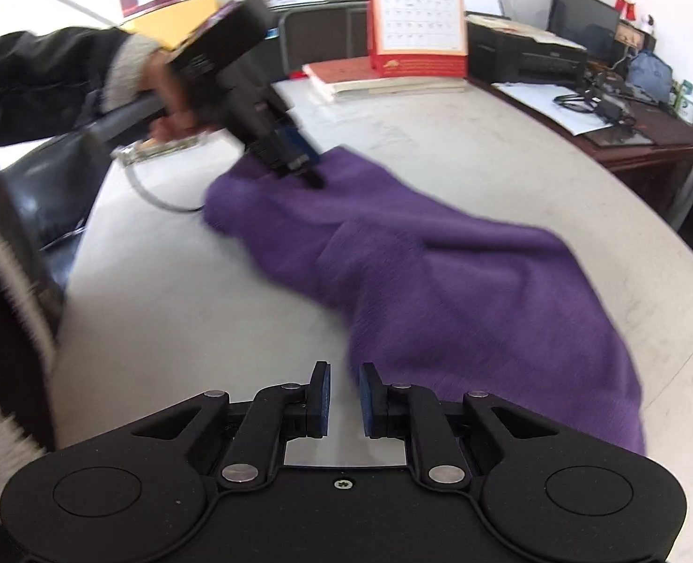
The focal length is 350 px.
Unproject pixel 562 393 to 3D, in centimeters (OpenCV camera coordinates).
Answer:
(14.0, 7.1, 18.7)

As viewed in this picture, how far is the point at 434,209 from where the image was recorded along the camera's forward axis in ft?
0.99

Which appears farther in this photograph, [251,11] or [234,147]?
[234,147]

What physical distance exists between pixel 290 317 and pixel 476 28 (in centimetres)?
81.8

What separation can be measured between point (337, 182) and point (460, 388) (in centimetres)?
22.3

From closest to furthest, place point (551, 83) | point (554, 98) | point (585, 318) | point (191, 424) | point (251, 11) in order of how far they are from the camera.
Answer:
point (191, 424) → point (251, 11) → point (585, 318) → point (554, 98) → point (551, 83)

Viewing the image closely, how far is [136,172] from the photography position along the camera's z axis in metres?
0.42

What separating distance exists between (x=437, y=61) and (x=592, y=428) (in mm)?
595

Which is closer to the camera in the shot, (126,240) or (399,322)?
(399,322)

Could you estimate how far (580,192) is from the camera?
34.2 cm

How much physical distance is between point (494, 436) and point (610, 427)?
172 mm

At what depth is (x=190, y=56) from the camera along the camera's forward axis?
0.19 metres

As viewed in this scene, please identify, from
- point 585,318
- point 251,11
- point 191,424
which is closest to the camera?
point 191,424

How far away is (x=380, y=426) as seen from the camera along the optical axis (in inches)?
3.56

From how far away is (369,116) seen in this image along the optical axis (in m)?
0.48

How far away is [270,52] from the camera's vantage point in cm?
57.7

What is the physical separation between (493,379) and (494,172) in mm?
261

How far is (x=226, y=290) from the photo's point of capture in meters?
0.26

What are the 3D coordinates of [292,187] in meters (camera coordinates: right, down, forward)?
(-0.049, -0.086, 0.311)

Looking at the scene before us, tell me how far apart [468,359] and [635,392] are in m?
0.13

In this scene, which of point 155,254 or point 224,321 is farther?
point 155,254

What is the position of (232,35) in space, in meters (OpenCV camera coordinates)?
(-0.074, -0.163, 0.180)

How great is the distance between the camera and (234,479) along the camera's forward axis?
5.3 cm
